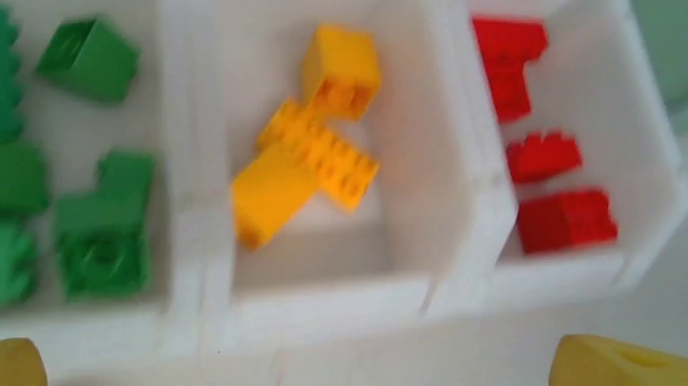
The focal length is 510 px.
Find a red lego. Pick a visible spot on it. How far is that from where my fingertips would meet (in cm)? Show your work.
Where the fingertips would meet: pixel (296, 364), depth ≈ 9.4 cm
Red lego: pixel (563, 220), depth ≈ 27.4 cm
Ahead = object depth - fingertip depth = 27.4 - 9.4 = 18.0 cm
Right of the fingertips ≈ 14.9 cm
Down from the fingertips ≈ -1.0 cm
Total distance = sqrt(ahead^2 + right^2 + down^2) = sqrt(18.0^2 + 14.9^2 + (-1.0)^2) = 23.4 cm
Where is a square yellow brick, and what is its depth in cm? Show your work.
Position in the image: (340, 63)
Opposite edges: (331, 115), (351, 30)
Span in pixels = sqrt((351 - 331)^2 + (115 - 30)^2) = 87 px
True span ≈ 4.6 cm
Distance = focal length * true span / span in pixels = 510 * 4.6 / 87 = 27.0 cm
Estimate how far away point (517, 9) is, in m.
0.303
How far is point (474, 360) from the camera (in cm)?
27.6
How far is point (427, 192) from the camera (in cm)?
24.2
